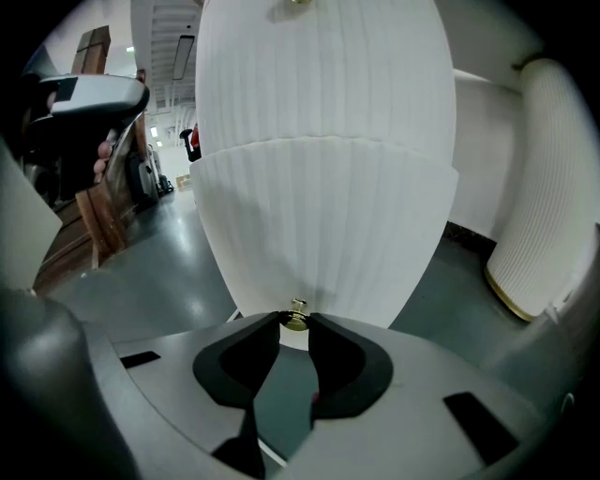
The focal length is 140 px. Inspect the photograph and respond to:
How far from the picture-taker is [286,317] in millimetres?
101

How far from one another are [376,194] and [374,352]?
0.082 meters

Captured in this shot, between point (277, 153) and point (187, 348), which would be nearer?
point (187, 348)

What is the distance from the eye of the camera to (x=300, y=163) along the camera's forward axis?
0.075 m

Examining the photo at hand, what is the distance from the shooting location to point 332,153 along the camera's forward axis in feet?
0.226

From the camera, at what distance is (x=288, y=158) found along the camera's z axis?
0.075m

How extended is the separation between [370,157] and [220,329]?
0.131 meters

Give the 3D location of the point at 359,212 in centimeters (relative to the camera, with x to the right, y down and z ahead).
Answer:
(3.3, -1.6, 7.3)

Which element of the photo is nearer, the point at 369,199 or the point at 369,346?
the point at 369,346

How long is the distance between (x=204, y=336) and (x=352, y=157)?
4.95 inches

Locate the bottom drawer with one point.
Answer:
(328,225)

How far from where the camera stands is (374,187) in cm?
7.3

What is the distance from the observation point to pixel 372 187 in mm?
74

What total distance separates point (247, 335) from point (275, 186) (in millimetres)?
91

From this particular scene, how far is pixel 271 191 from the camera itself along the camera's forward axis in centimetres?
9.0

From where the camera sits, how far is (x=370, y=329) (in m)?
0.072

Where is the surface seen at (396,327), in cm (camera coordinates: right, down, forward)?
(19.2, 17.0, 22.2)
